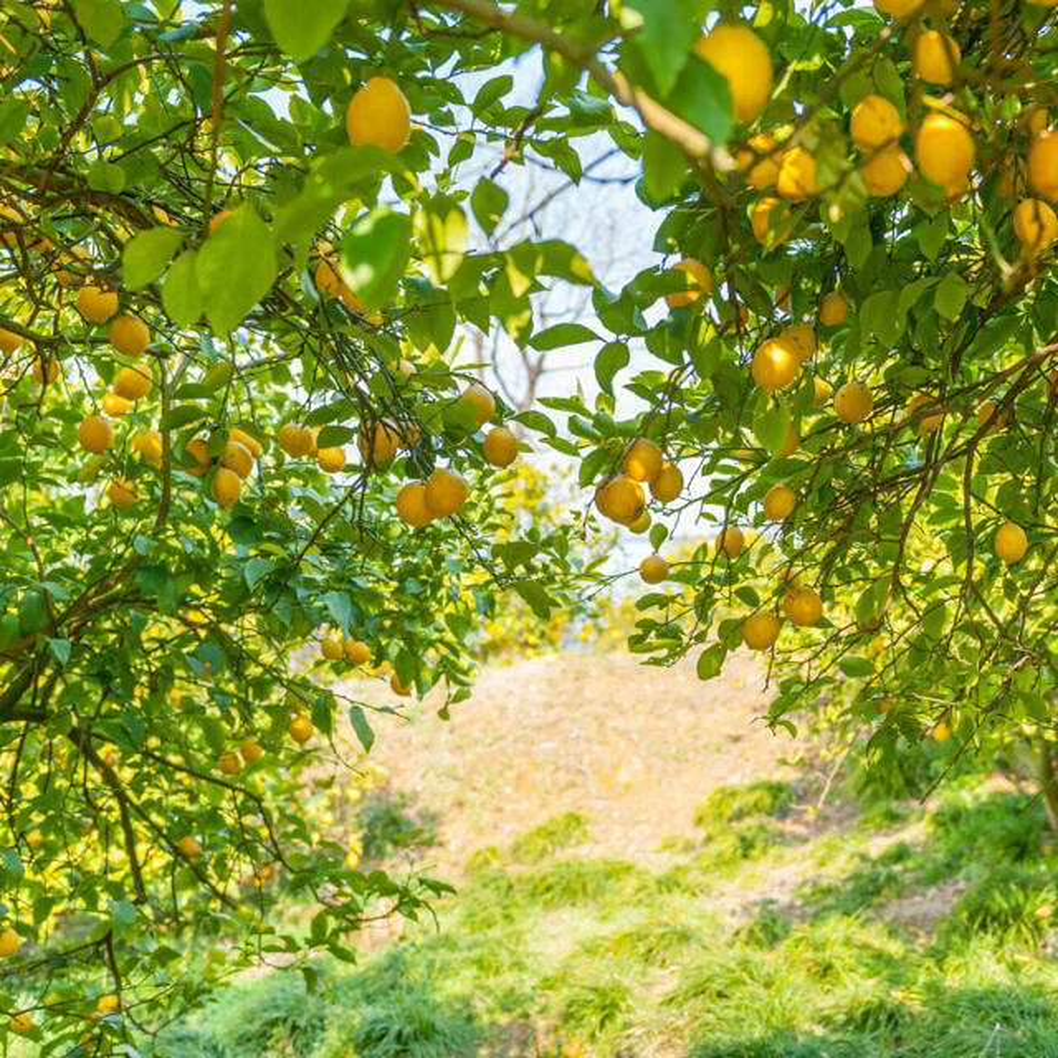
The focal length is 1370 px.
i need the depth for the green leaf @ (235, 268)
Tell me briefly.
Depth: 40.8 in.
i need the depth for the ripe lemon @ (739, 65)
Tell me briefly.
Depth: 40.6 in.
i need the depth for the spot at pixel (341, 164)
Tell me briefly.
Depth: 39.3 in.
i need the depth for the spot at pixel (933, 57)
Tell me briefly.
Depth: 46.6 in.
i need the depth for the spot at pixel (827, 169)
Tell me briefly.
Depth: 35.5 in.
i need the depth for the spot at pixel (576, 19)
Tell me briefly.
Depth: 44.7 in.
